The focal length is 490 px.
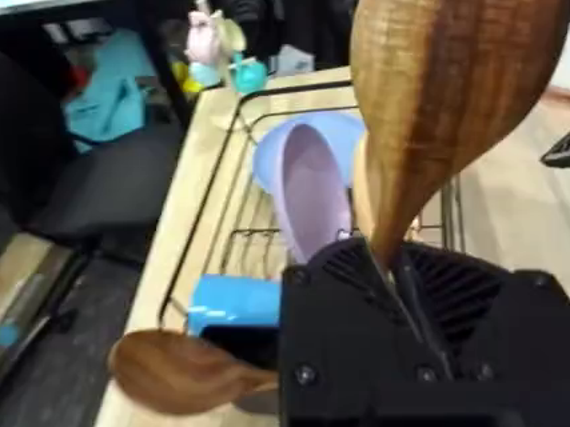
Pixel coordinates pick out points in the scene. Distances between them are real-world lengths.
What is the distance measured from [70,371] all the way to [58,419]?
156mm

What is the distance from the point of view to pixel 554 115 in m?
0.676

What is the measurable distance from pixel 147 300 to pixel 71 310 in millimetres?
1307

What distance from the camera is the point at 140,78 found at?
207.4 centimetres

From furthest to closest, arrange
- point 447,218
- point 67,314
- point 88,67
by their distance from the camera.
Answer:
point 88,67
point 67,314
point 447,218

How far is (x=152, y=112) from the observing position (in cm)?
197.1

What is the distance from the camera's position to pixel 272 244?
25.00 inches

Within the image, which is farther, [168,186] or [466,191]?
[168,186]

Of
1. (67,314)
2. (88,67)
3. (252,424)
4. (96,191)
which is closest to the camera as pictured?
(252,424)

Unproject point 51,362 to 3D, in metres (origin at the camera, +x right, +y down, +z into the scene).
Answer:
(-0.796, 0.507, 1.637)

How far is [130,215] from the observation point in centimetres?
137.5

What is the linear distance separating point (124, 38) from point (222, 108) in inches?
62.10

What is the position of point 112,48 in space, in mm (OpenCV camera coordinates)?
(-795, -760, 2213)

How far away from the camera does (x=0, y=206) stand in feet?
7.611

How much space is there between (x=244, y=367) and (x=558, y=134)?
533mm

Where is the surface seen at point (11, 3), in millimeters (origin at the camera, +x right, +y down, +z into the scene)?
(-792, -608, 1376)

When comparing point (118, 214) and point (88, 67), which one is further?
point (88, 67)

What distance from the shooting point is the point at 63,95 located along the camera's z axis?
2275 millimetres

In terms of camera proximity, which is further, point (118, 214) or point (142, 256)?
point (142, 256)

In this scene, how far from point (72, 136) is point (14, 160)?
46.0 centimetres

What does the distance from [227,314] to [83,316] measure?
1.445 metres

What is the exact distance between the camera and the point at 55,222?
56.42 inches

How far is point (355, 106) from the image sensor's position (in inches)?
31.34
